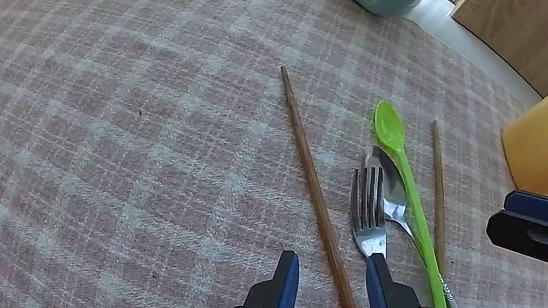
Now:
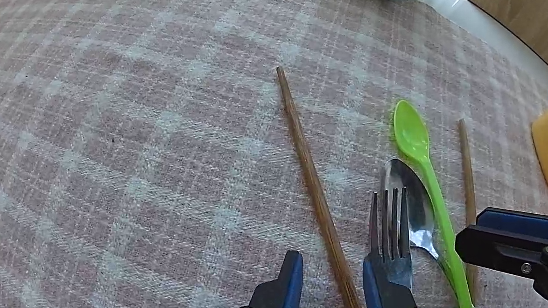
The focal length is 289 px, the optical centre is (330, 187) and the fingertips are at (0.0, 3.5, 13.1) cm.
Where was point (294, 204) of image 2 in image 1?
[290, 175]
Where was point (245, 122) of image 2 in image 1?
[253, 108]
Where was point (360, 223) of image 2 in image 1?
[343, 195]
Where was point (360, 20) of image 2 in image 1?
[352, 32]
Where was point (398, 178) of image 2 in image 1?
[377, 160]
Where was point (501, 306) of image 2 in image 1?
[467, 283]
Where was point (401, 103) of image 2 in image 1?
[382, 103]
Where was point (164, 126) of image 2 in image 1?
[185, 105]
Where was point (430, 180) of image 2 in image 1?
[404, 167]
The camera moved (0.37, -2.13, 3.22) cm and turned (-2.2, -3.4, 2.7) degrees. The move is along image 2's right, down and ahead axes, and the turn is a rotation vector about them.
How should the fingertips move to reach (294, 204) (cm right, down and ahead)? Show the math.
Same point in image 1: (290, 175)
Lens distortion: small
With the camera's turn undone = (290, 175) rotated by (2.2, 3.4, -2.7) degrees = (307, 165)
Disparity in y = 165 - 204 = -39 px
Pixels from centre = 165 - 187 = -22 px
Depth = (focal length * move down - pixels from centre * move ahead) / disparity = (289 * (-2.13) - (-22) * 3.22) / (-39) = (-615.57 - (-70.84)) / (-39) = -544.73 / (-39) = 14.0 cm
Right of the camera = (x - centre x) * depth / focal length = (294 - 330) * 14.0 / 289 = -1.7 cm
Down from the camera = (y - centre y) * depth / focal length = (204 - 187) * 14.0 / 289 = 0.8 cm
Offset = (right, down, depth) - fingertips = (-1.7, 0.8, 14.0) - (0.0, 3.5, 13.1) = (-1.7, -2.7, 0.9) cm
Between the fingers? no
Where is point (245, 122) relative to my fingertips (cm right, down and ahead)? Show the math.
Same point in image 1: (253, 108)
Lens distortion: small
With the camera's turn undone = (253, 108) rotated by (2.2, 3.4, -2.7) degrees = (266, 100)
Disparity in y = 100 - 122 = -22 px
Pixels from centre = 100 - 187 = -87 px
Depth = (focal length * move down - pixels from centre * move ahead) / disparity = (289 * (-2.13) - (-87) * 3.22) / (-22) = (-615.57 - (-280.14)) / (-22) = -335.43 / (-22) = 15.2 cm
Right of the camera ≈ -4.7 cm
Down from the camera ≈ -3.6 cm
Offset = (right, down, depth) - fingertips = (-4.7, -3.6, 15.2) - (0.0, 3.5, 13.1) = (-4.7, -7.1, 2.1) cm
Between the fingers? no
